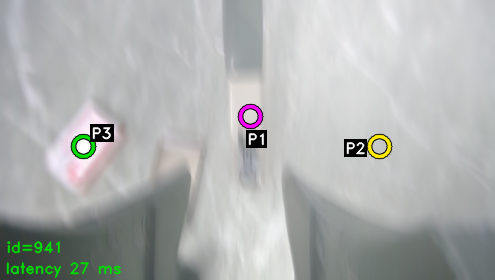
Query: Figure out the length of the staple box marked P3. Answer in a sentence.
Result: I'd put the staple box marked P3 at 7.1 cm.
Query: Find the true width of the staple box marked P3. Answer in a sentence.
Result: I'd put it at 4.2 cm.
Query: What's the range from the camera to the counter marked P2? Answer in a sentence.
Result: It's 21.3 cm away.
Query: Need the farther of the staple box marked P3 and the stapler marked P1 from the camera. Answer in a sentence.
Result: The staple box is the farther one.
